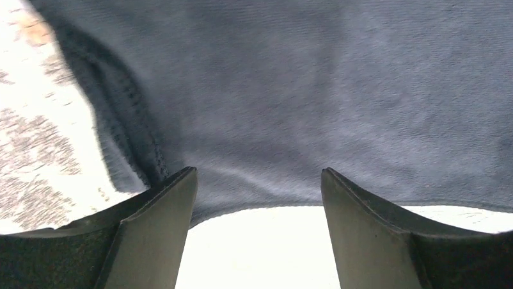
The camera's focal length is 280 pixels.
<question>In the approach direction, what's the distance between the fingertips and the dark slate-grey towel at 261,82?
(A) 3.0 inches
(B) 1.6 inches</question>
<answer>B</answer>
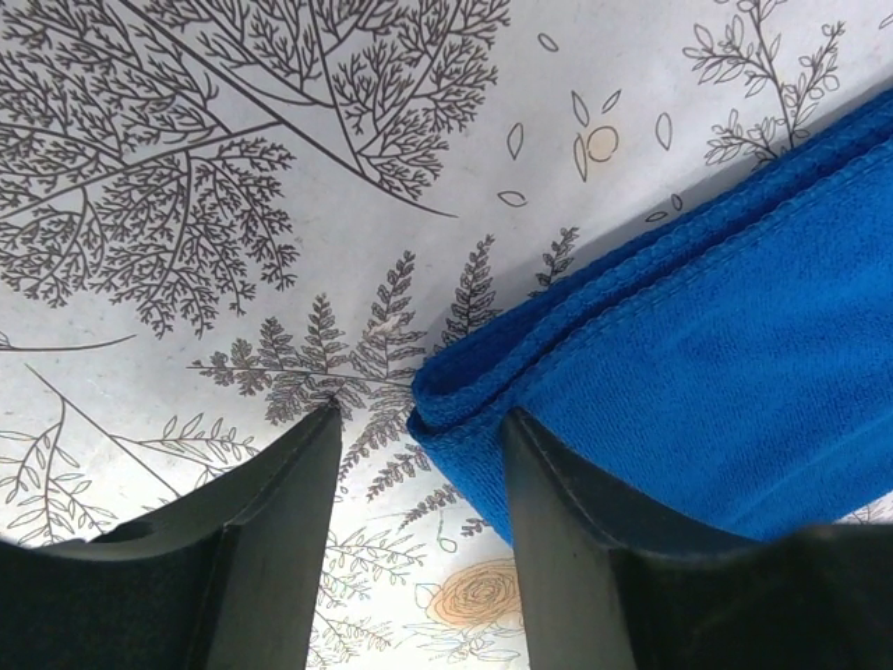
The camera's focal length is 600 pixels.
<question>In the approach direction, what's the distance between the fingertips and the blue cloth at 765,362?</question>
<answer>0.7 inches</answer>
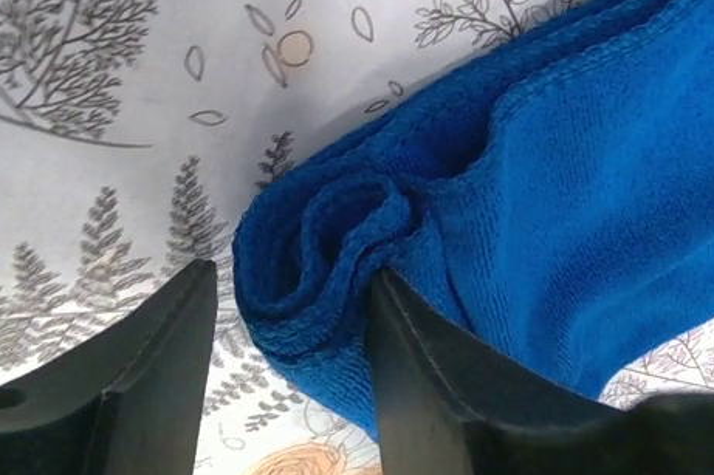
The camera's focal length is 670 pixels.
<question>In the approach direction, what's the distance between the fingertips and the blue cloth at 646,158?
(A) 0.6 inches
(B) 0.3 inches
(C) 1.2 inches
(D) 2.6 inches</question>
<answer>C</answer>
